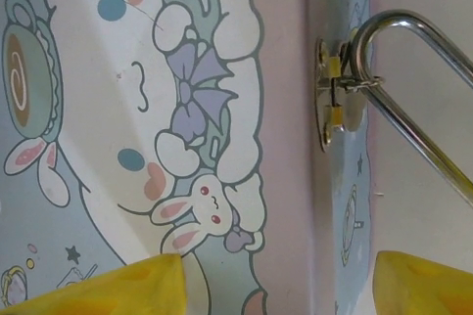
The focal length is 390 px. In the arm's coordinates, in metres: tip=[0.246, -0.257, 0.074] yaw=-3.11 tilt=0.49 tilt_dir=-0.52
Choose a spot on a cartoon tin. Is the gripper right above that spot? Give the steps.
Cartoon tin: at (137, 90)
Going straight down, the gripper lands at: (281, 271)
Offset right in the image: about -0.032 m
Offset up in the image: about 0.044 m
Image right, in the arm's axes = (cos(yaw), sin(yaw)) = (cos(-3.11), sin(-3.11)) = (-1.000, -0.032)
Image up, in the arm's axes = (-sin(yaw), cos(yaw)) = (0.032, -1.000)
Move = offset right * image right + offset up * image up = -0.032 * (-1.000, -0.032) + 0.044 * (0.032, -1.000) = (0.033, -0.043) m
New position = tip + move = (0.246, -0.257) + (0.033, -0.043) = (0.279, -0.300) m
Distance to move = sqrt(0.033^2 + (-0.043)^2) = 0.054 m
Lined up (within 0.02 m)? 0.054 >= 0.02, so no
